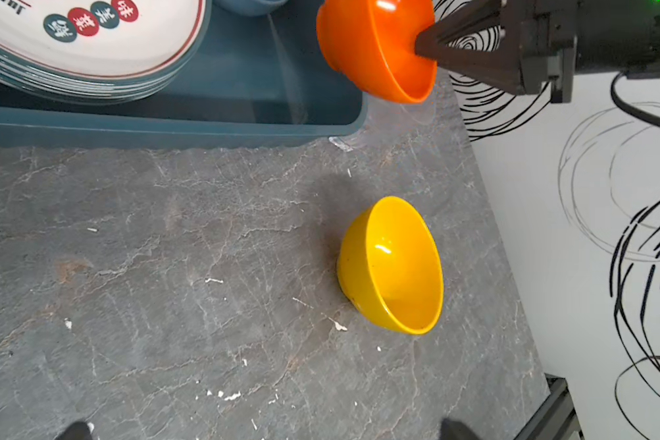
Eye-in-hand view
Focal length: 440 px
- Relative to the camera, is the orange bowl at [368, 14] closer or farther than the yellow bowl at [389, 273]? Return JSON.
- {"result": "closer"}
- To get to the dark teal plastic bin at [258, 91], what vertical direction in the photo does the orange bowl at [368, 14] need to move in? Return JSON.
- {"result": "down"}
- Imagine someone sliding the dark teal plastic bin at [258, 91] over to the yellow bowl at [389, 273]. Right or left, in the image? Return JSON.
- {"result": "right"}
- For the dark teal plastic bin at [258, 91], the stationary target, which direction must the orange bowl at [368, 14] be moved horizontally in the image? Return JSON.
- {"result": "left"}
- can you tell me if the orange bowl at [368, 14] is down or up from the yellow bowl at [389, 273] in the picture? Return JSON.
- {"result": "up"}
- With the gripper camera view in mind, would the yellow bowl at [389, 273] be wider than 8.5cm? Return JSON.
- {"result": true}
